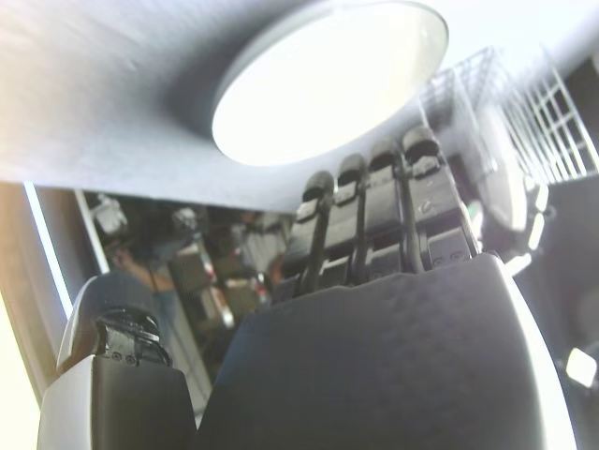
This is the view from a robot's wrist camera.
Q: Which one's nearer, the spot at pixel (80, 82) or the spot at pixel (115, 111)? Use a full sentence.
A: In the comparison between the spot at pixel (80, 82) and the spot at pixel (115, 111), the closer to the camera is the spot at pixel (80, 82).
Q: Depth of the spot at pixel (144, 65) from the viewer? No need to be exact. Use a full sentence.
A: The spot at pixel (144, 65) sits 18 centimeters from the camera.
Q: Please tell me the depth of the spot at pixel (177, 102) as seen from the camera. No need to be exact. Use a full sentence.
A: Measured from the camera, the spot at pixel (177, 102) is 22 centimeters away.
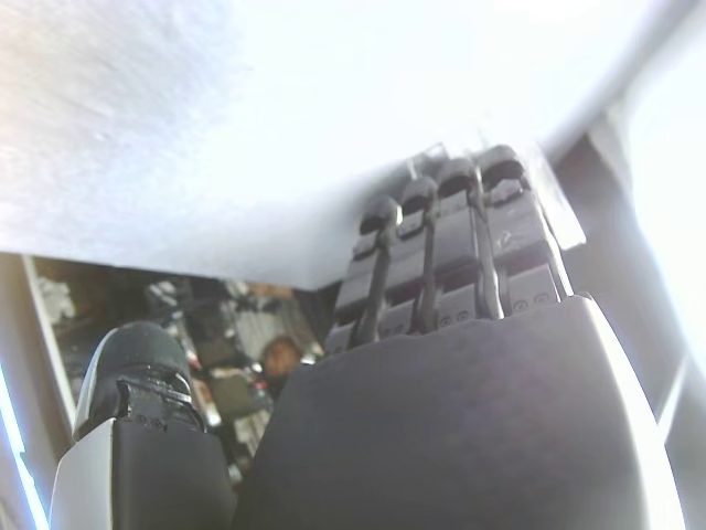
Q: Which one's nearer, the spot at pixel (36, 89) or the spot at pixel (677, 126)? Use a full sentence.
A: In the comparison between the spot at pixel (36, 89) and the spot at pixel (677, 126), the closer to the camera is the spot at pixel (36, 89).
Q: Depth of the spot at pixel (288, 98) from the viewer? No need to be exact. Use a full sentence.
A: The spot at pixel (288, 98) sits 25 centimeters from the camera.
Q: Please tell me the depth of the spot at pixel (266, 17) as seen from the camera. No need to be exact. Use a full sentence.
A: Measured from the camera, the spot at pixel (266, 17) is 18 centimeters away.
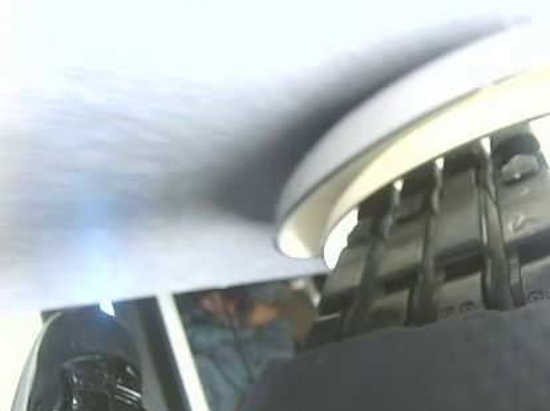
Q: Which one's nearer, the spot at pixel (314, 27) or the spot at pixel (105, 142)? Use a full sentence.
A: In the comparison between the spot at pixel (314, 27) and the spot at pixel (105, 142), the closer to the camera is the spot at pixel (314, 27).
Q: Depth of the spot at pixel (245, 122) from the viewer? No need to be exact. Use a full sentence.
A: The spot at pixel (245, 122) sits 16 centimeters from the camera.
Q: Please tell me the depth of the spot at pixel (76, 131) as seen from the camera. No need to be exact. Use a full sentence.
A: Measured from the camera, the spot at pixel (76, 131) is 14 centimeters away.
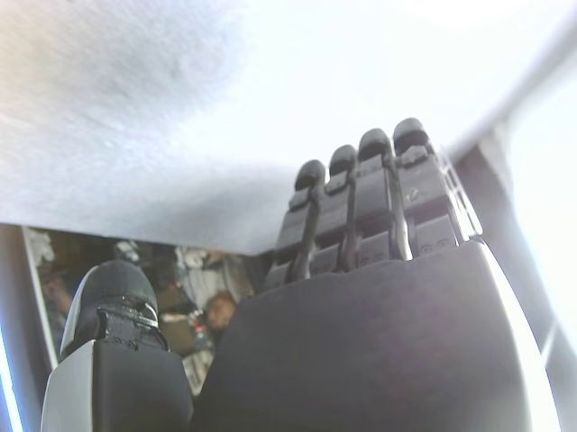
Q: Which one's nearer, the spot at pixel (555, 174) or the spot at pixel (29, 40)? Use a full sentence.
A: In the comparison between the spot at pixel (555, 174) and the spot at pixel (29, 40), the closer to the camera is the spot at pixel (29, 40).
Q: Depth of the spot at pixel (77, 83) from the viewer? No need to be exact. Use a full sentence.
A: The spot at pixel (77, 83) sits 16 centimeters from the camera.
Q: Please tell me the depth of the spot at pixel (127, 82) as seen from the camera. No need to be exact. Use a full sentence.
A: Measured from the camera, the spot at pixel (127, 82) is 18 centimeters away.
